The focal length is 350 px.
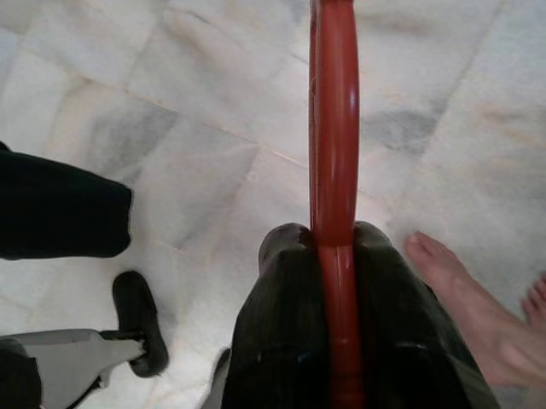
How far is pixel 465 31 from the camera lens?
2.137 ft

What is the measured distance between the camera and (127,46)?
0.726 meters

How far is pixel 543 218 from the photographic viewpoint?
0.620 m

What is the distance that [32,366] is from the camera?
35.1 cm

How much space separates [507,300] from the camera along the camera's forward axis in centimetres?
61.4

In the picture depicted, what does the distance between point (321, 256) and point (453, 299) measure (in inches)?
20.32

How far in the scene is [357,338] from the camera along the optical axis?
0.066 meters

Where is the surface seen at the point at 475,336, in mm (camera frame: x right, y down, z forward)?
(279, 189, 472)

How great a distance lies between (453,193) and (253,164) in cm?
37.7

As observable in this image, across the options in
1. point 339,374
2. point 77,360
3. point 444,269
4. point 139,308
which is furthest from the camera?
point 139,308

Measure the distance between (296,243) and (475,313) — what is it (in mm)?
512

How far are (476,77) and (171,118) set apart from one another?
593mm

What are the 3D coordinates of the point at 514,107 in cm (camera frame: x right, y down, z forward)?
(44.8, -17.0, 63.5)

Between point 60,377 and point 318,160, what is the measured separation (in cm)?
45.2

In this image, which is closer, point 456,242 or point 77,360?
point 77,360

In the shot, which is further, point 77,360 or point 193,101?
point 193,101

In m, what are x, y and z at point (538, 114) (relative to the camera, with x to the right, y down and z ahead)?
(0.488, -0.156, 0.631)

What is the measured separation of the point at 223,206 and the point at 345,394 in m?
0.615

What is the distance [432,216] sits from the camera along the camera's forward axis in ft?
2.083

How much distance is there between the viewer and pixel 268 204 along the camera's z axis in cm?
66.1

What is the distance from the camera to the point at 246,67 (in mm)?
688

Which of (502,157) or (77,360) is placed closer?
(77,360)

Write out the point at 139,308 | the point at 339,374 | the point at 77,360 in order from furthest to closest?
the point at 139,308
the point at 77,360
the point at 339,374
